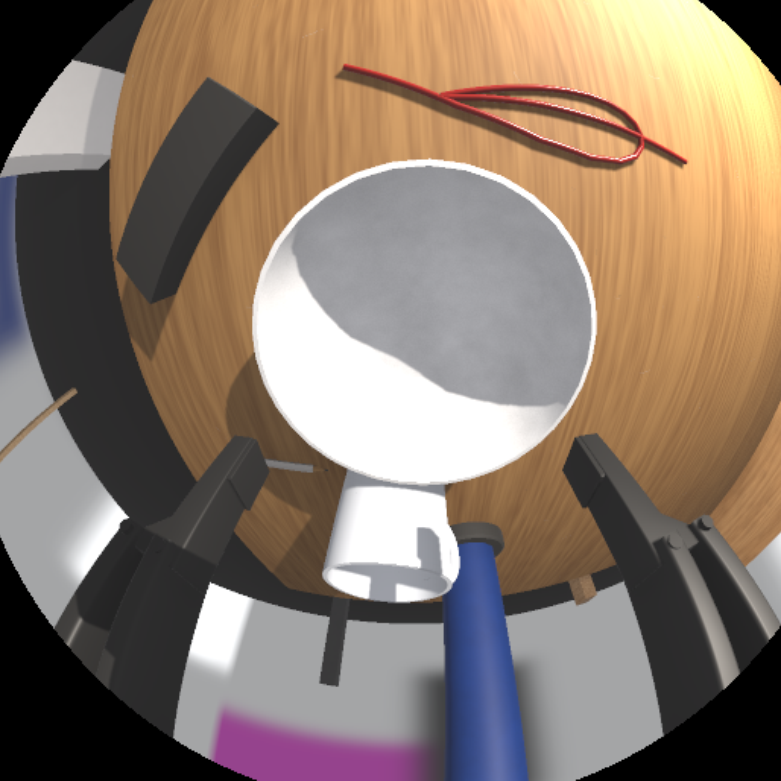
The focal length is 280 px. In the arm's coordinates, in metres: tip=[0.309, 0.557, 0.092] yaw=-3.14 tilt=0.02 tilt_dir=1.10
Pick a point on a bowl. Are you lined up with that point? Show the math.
Bowl: at (424, 322)
Spot straight below the gripper: (417, 341)
Gap right in the image ≈ 0.004 m
Gap up in the image ≈ 0.013 m
Image right, in the arm's axes = (cos(yaw), sin(yaw)) = (cos(-3.14), sin(-3.14)) = (-1.000, -0.002)
Image up, in the arm's axes = (-sin(yaw), cos(yaw)) = (0.002, -1.000)
Move = gap right · image right + gap up · image up = 0.004 · (-1.000, -0.002) + 0.013 · (0.002, -1.000) = (-0.004, -0.013) m
Goal = tip + move = (0.309, 0.557) + (-0.004, -0.013) = (0.305, 0.544) m
Distance to move = √((-0.004)² + (-0.013)²) = 0.014 m
Lined up (within 0.02 m)? 0.014 < 0.02, so yes
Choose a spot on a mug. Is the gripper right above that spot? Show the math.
Mug: at (391, 538)
Spot straight below the gripper: (417, 341)
Gap right in the image ≈ -0.015 m
Gap up in the image ≈ -0.085 m
Image right, in the arm's axes = (cos(yaw), sin(yaw)) = (cos(-3.14), sin(-3.14)) = (-1.000, -0.002)
Image up, in the arm's axes = (-sin(yaw), cos(yaw)) = (0.002, -1.000)
Move = gap right · image right + gap up · image up = -0.015 · (-1.000, -0.002) + (-0.085) · (0.002, -1.000) = (0.015, 0.085) m
Goal = tip + move = (0.309, 0.557) + (0.015, 0.085) = (0.324, 0.642) m
Distance to move = √(0.015² + 0.085²) = 0.086 m
Lined up (within 0.02 m)? 0.086 ≥ 0.02, so no
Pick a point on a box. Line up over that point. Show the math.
Box: at (189, 186)
Spot straight below the gripper: (417, 341)
Gap right in the image ≈ -0.136 m
Gap up in the image ≈ 0.114 m
Image right, in the arm's axes = (cos(yaw), sin(yaw)) = (cos(-3.14), sin(-3.14)) = (-1.000, -0.002)
Image up, in the arm's axes = (-sin(yaw), cos(yaw)) = (0.002, -1.000)
Move = gap right · image right + gap up · image up = -0.136 · (-1.000, -0.002) + 0.114 · (0.002, -1.000) = (0.136, -0.114) m
Goal = tip + move = (0.309, 0.557) + (0.136, -0.114) = (0.445, 0.443) m
Distance to move = √(0.136² + (-0.114)²) = 0.177 m
Lined up before the move (within 0.02 m)? 0.177 ≥ 0.02, so no
